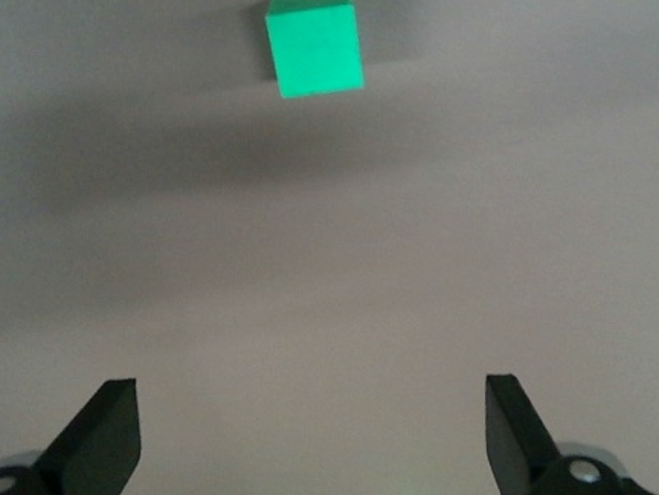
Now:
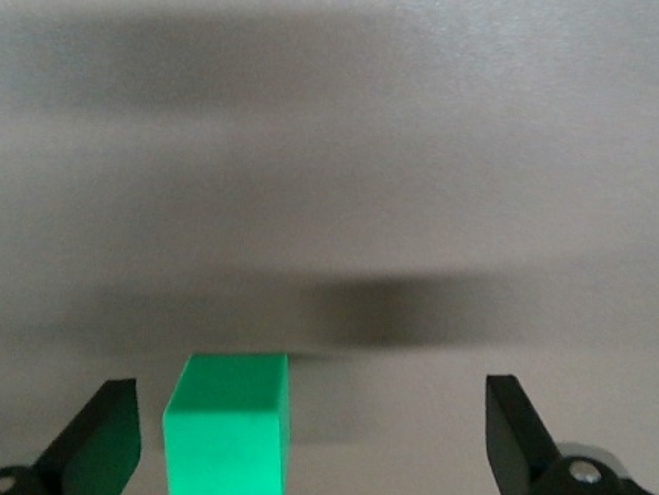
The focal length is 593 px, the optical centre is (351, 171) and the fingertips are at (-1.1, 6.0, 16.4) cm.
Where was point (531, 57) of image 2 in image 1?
out of view
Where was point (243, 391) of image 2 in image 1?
out of view
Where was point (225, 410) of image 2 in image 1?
[313, 5]
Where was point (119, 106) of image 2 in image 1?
out of view
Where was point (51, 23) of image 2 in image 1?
out of view
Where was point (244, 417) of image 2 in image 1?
[327, 11]
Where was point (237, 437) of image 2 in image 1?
[323, 28]
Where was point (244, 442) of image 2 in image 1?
[329, 32]
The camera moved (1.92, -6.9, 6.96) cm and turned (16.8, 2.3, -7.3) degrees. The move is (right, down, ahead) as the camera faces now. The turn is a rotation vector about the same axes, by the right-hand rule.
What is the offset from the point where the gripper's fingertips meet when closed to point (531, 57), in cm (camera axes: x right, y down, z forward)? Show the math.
Same point in image 1: out of view, so can't triangulate
Depth by eye ≈ 18.1 cm
Right of the camera = (x - centre x) · depth / focal length = (531 - 351) · 18.1 / 593 = 5.5 cm
Down from the camera = (y - centre y) · depth / focal length = (57 - 171) · 18.1 / 593 = -3.5 cm
Offset = (right, down, depth) - fingertips = (5.5, -3.5, 18.1) - (-1.1, 6.0, 16.4) = (6.6, -9.5, 1.7) cm
Is that point where the fingertips would close? no
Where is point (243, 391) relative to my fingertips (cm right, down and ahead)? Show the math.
Same point in image 1: out of view, so can't triangulate
Depth by eye ≈ 18.1 cm
Right of the camera = (x - centre x) · depth / focal length = (243 - 351) · 18.1 / 593 = -3.3 cm
Down from the camera = (y - centre y) · depth / focal length = (391 - 171) · 18.1 / 593 = 6.7 cm
Offset = (right, down, depth) - fingertips = (-3.3, 6.7, 18.1) - (-1.1, 6.0, 16.4) = (-2.2, 0.7, 1.7) cm
Is that point where the fingertips would close? no
